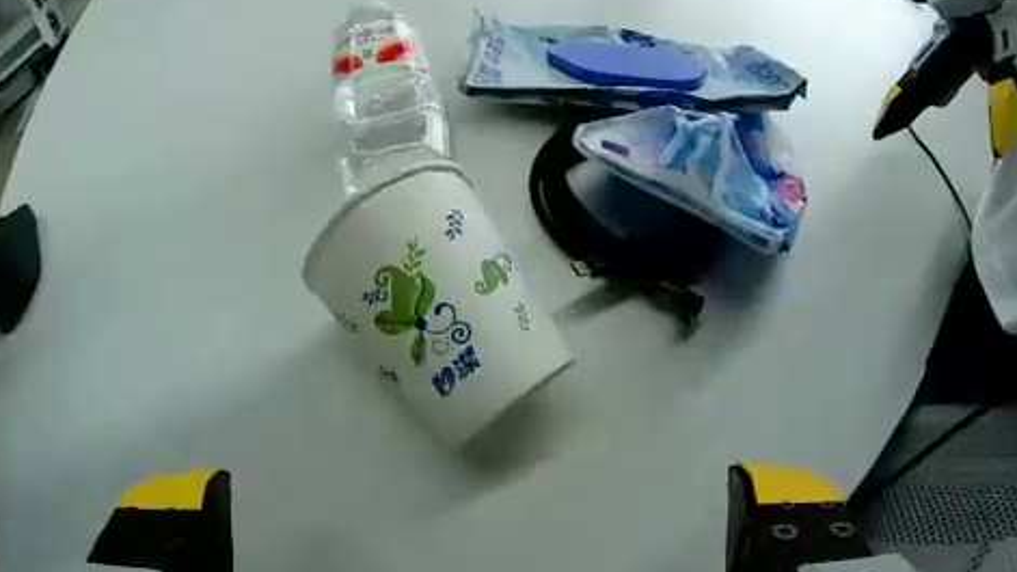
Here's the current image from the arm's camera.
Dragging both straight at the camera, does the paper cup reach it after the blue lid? no
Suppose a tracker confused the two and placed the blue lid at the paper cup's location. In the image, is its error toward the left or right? left
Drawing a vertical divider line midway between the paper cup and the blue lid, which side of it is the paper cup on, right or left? left
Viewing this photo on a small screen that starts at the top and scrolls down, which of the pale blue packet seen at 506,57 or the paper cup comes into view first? the pale blue packet
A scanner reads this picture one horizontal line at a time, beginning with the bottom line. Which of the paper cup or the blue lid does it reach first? the paper cup
